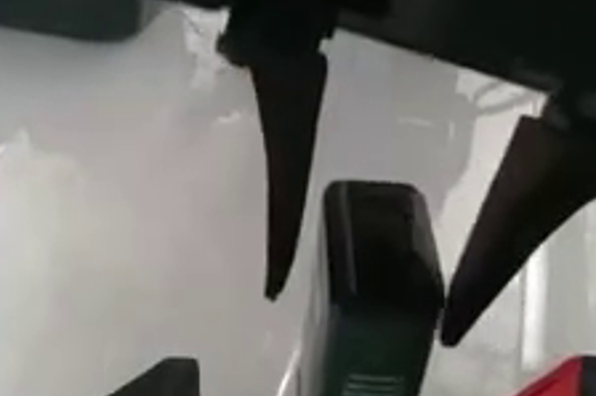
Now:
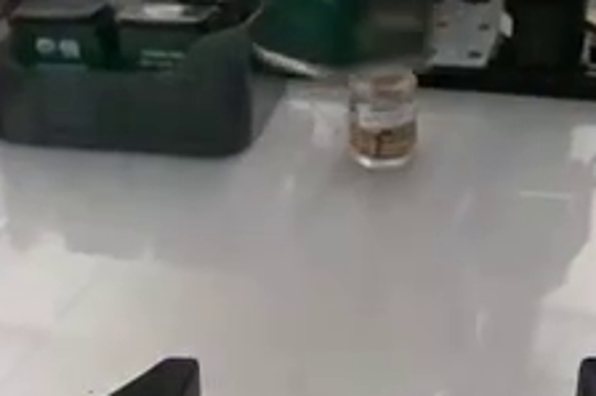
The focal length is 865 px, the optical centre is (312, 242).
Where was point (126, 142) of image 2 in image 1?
[4, 17]
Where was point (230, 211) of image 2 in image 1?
[112, 97]
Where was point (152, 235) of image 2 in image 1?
[26, 112]
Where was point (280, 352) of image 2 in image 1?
[155, 236]
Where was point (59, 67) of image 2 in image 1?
out of view
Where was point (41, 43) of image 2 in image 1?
out of view
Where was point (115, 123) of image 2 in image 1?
out of view
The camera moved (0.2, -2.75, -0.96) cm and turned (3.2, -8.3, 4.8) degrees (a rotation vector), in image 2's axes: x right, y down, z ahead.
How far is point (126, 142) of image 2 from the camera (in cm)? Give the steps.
In image 1: (4, 17)
Lens distortion: small
Without the rotation = (4, 17) rotated by (-3.2, 8.3, -4.8) degrees = (127, 96)
Shift in y = 96 − 142 = -46 px
Pixels from centre = 96 − 242 = -146 px
Depth = (focal length × move down − pixels from centre × move ahead) ÷ shift = (865 × (-2.75) − (-146) × (-0.96)) ÷ (-46) = (-2378.75 − 140.16) ÷ (-46) = -2518.91 ÷ (-46) = 54.8 cm
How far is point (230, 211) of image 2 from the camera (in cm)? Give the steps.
In image 1: (112, 97)
Lens distortion: small
Without the rotation = (112, 97) rotated by (-3.2, 8.3, -4.8) degrees = (232, 161)
Shift in y = 161 − 211 = -50 px
Pixels from centre = 161 − 242 = -81 px
Depth = (focal length × move down − pixels from centre × move ahead) ÷ shift = (865 × (-2.75) − (-81) × (-0.96)) ÷ (-50) = (-2378.75 − 77.76) ÷ (-50) = -2456.51 ÷ (-50) = 49.1 cm
